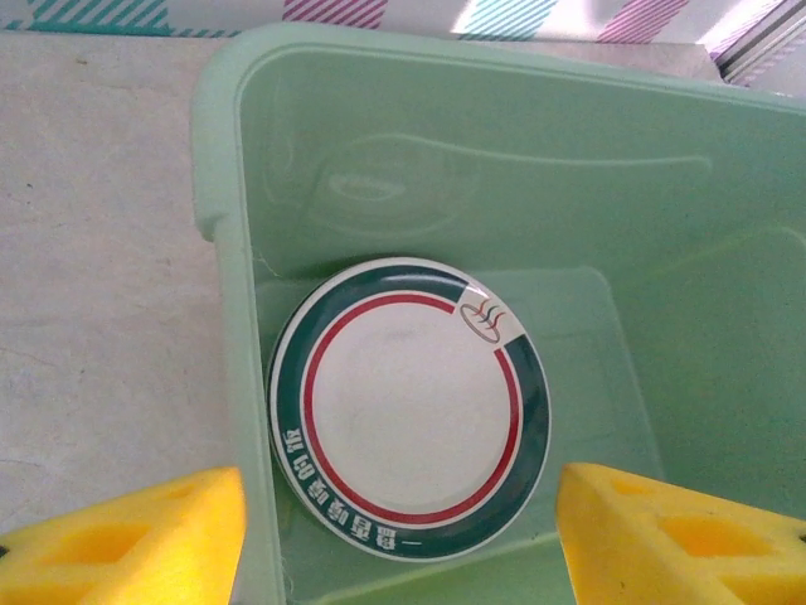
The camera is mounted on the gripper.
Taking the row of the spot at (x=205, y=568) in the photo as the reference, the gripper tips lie above it.
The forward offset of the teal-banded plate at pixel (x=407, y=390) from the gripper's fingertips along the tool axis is 0.181 metres.
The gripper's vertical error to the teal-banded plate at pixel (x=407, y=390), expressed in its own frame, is 0.108 metres down.
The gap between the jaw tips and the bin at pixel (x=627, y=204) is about 0.297 metres.
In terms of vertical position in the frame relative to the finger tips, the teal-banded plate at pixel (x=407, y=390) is further up.
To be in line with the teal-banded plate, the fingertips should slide 0.007 metres to the right.
